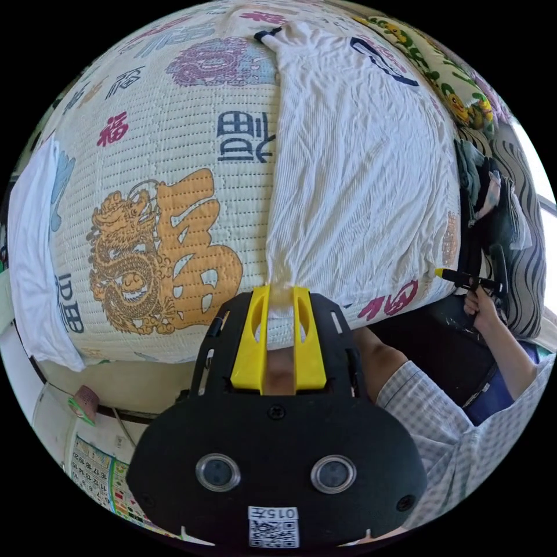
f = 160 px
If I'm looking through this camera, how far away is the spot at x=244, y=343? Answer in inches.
Roughly 3.0 inches

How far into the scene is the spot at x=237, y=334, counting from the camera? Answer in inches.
Roughly 3.2 inches

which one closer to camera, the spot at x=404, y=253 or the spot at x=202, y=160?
The spot at x=202, y=160

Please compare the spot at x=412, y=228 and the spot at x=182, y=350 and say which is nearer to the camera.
The spot at x=182, y=350

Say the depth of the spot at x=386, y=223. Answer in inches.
Roughly 7.1 inches

